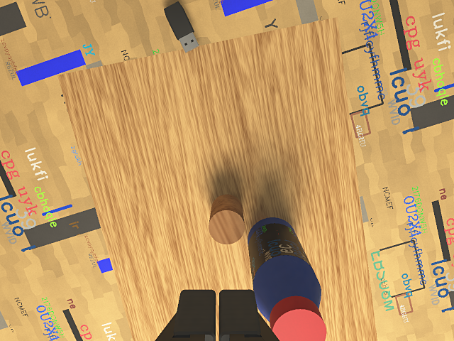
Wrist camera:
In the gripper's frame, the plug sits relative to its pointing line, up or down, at 0.116m up.
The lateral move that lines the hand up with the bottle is 0.041m to the right.
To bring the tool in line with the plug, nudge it left.
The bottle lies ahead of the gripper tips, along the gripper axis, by 0.107m.
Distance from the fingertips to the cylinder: 0.168m.
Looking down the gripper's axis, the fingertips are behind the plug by 0.199m.
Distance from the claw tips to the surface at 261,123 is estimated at 0.215m.
